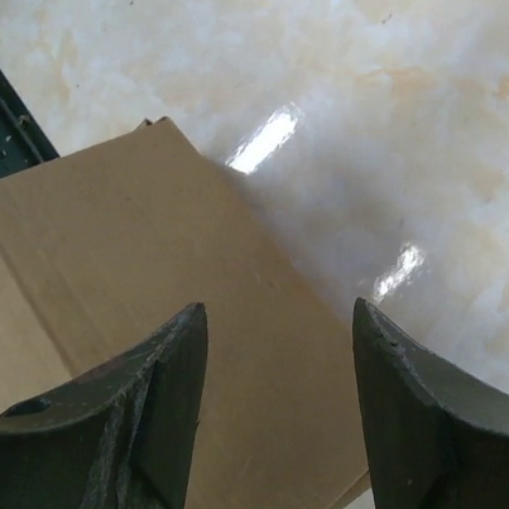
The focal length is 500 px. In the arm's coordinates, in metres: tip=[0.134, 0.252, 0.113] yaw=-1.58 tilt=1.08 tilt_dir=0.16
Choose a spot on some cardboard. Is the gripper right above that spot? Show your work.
Cardboard: at (30, 275)
Where the gripper would land: (316, 318)
Gap right in the image ~ -0.091 m
Gap up in the image ~ 0.013 m
Image right, in the arm's axes = (cos(yaw), sin(yaw)) = (cos(-1.58), sin(-1.58)) = (-0.009, -1.000)
Image up, in the arm's axes = (-sin(yaw), cos(yaw)) = (1.000, -0.009)
Move = gap right * image right + gap up * image up = -0.091 * (-0.009, -1.000) + 0.013 * (1.000, -0.009) = (0.014, 0.091) m
New position = tip + move = (0.134, 0.252) + (0.014, 0.091) = (0.148, 0.343) m
Distance to move = sqrt(0.014**2 + 0.091**2) = 0.092 m
Lined up (within 0.02 m)? 0.092 >= 0.02, so no
